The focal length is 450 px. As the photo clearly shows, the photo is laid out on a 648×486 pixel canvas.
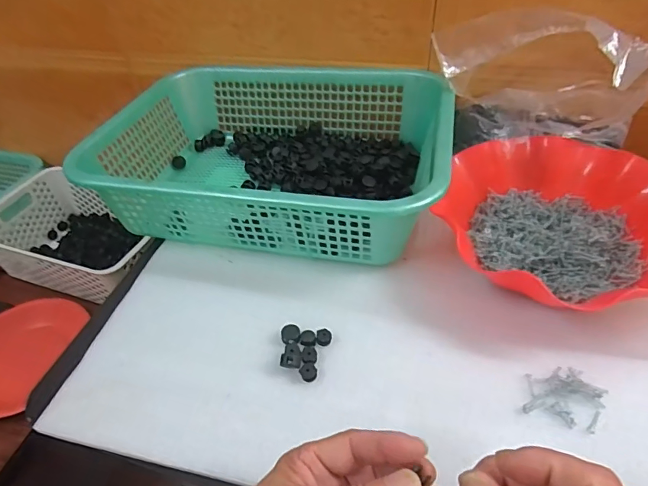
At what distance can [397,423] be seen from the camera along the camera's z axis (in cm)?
34.6

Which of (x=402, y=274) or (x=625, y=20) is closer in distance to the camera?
(x=402, y=274)

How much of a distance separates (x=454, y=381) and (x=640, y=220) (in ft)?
0.825

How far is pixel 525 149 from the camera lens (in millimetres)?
494

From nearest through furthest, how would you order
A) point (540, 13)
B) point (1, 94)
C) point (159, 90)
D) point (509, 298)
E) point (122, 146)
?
point (509, 298) < point (540, 13) < point (122, 146) < point (159, 90) < point (1, 94)

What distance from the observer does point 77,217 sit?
2.903 feet

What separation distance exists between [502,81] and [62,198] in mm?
804

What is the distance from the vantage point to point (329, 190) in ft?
1.721

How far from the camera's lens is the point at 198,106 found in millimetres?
651

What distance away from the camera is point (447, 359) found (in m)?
0.383

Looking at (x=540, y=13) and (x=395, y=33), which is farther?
(x=395, y=33)

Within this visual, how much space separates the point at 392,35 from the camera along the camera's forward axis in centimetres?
56.6

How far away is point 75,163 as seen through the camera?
0.462 metres

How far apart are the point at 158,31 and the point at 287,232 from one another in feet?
1.374

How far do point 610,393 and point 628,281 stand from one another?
10.8 centimetres

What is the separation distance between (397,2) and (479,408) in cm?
45.7

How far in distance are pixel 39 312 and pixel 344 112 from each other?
0.537 m

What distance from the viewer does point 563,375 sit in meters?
0.359

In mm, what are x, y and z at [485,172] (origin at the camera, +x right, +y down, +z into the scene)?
(174, -75, 493)

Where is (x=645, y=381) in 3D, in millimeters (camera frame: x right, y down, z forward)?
(240, 104, 349)

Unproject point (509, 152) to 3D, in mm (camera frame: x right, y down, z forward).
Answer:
(199, -98, 494)

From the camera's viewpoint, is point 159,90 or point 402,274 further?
point 159,90

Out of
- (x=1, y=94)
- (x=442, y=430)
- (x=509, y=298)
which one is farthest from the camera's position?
(x=1, y=94)
